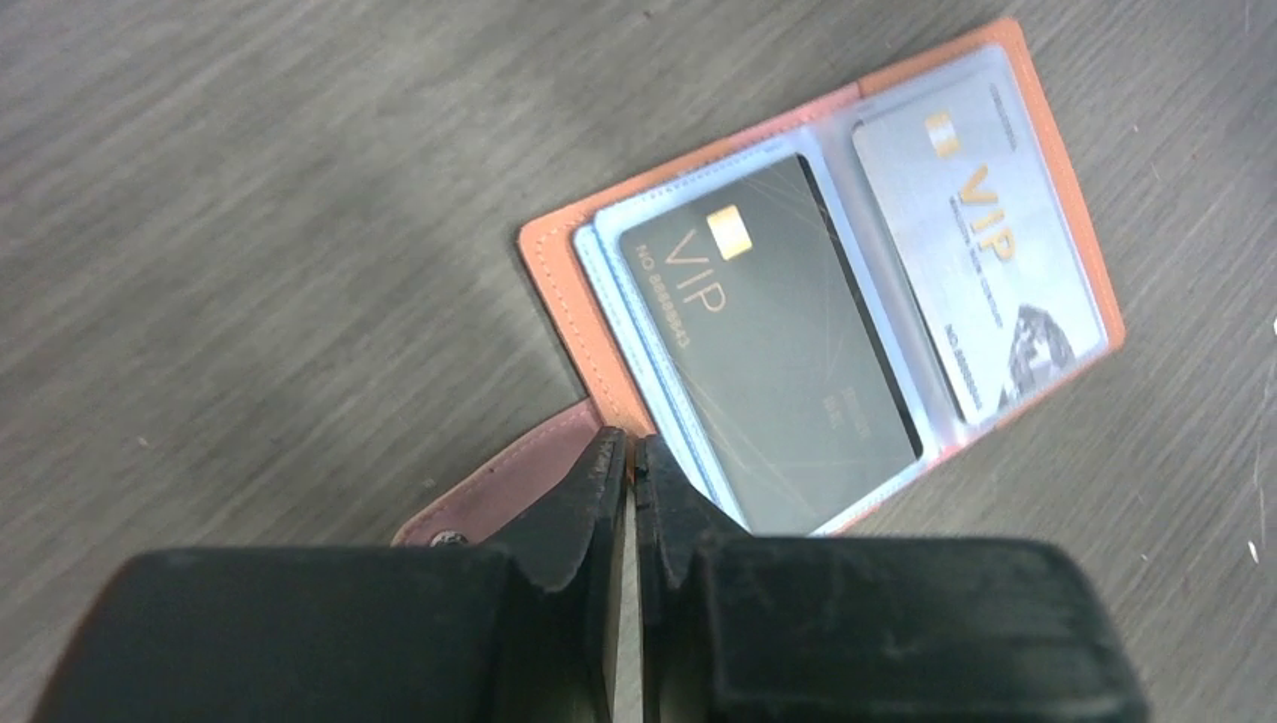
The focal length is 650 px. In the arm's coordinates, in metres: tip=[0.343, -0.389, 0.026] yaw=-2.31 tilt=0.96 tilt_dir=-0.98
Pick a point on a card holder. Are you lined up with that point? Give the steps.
Card holder: pixel (562, 288)
Going straight down, the gripper lands at: (619, 441)
Offset right in the image ≈ -0.015 m
Offset up in the image ≈ 0.035 m
Image right, in the arm's axes = (cos(yaw), sin(yaw)) = (cos(-2.31), sin(-2.31)) = (-0.674, -0.739)
Image up, in the arm's axes = (-sin(yaw), cos(yaw)) = (0.739, -0.674)
Move = offset right × image right + offset up × image up = -0.015 × (-0.674, -0.739) + 0.035 × (0.739, -0.674) = (0.036, -0.013) m
Goal = tip + move = (0.343, -0.389) + (0.036, -0.013) = (0.379, -0.402) m
Distance to move = √(0.036² + (-0.013)²) = 0.038 m
Lined up (within 0.02 m)? 0.038 ≥ 0.02, so no
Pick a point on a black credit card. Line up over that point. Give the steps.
Black credit card: pixel (768, 339)
Going straight down, the gripper lands at: (619, 441)
Offset right in the image ≈ 0.035 m
Offset up in the image ≈ 0.024 m
Image right, in the arm's axes = (cos(yaw), sin(yaw)) = (cos(-2.31), sin(-2.31)) = (-0.674, -0.739)
Image up, in the arm's axes = (-sin(yaw), cos(yaw)) = (0.739, -0.674)
Move = offset right × image right + offset up × image up = 0.035 × (-0.674, -0.739) + 0.024 × (0.739, -0.674) = (-0.006, -0.042) m
Goal = tip + move = (0.343, -0.389) + (-0.006, -0.042) = (0.337, -0.431) m
Distance to move = √((-0.006)² + (-0.042)²) = 0.042 m
Lined up before the move (within 0.02 m)? 0.042 ≥ 0.02, so no
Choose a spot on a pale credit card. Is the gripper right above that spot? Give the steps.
Pale credit card: pixel (981, 256)
Going straight down, the gripper lands at: (619, 441)
Offset right in the image ≈ 0.098 m
Offset up in the image ≈ 0.048 m
Image right, in the arm's axes = (cos(yaw), sin(yaw)) = (cos(-2.31), sin(-2.31)) = (-0.674, -0.739)
Image up, in the arm's axes = (-sin(yaw), cos(yaw)) = (0.739, -0.674)
Move = offset right × image right + offset up × image up = 0.098 × (-0.674, -0.739) + 0.048 × (0.739, -0.674) = (-0.031, -0.105) m
Goal = tip + move = (0.343, -0.389) + (-0.031, -0.105) = (0.312, -0.494) m
Distance to move = √((-0.031)² + (-0.105)²) = 0.109 m
Lined up (within 0.02 m)? 0.109 ≥ 0.02, so no
